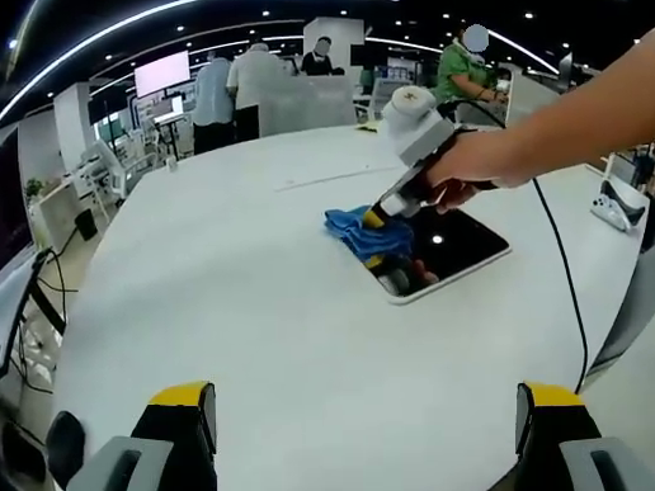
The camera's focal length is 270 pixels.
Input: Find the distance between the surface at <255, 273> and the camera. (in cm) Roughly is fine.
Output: around 35 centimetres
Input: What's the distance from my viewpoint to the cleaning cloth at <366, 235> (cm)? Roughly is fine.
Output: around 36 centimetres
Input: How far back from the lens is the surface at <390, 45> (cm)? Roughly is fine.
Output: around 398 centimetres
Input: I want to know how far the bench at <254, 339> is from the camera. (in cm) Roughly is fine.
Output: around 26 centimetres
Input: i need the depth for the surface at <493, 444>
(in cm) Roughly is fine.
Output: around 14 centimetres
